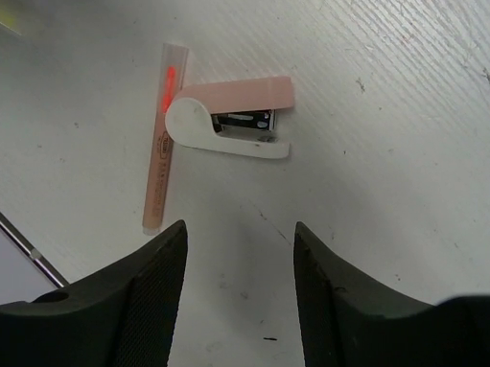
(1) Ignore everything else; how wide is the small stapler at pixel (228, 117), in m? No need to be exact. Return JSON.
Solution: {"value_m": 0.04}
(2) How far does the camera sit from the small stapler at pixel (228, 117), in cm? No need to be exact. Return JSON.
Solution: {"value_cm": 20}
